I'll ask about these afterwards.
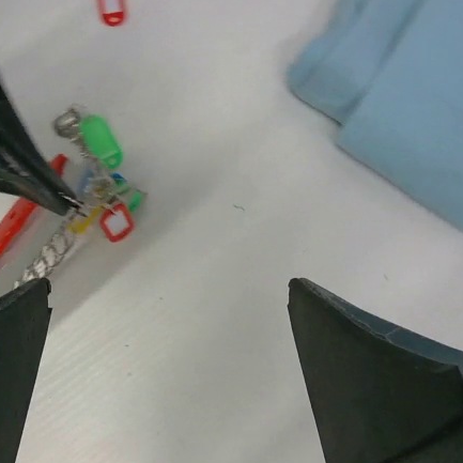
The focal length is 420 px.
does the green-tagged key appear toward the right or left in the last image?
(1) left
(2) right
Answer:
1
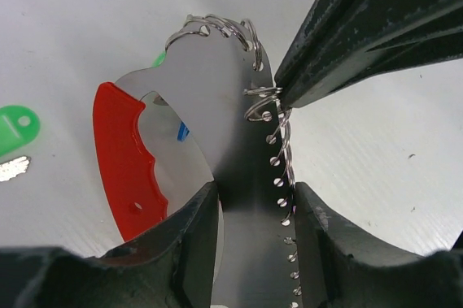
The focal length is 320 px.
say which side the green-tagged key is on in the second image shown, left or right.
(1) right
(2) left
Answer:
2
